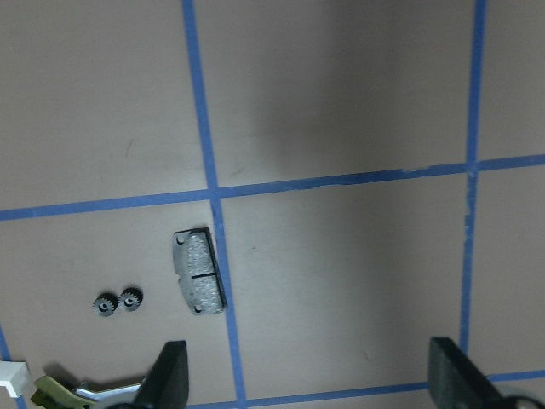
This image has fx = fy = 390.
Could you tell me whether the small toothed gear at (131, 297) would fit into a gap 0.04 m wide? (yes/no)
yes
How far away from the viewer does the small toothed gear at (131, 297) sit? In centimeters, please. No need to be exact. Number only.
39
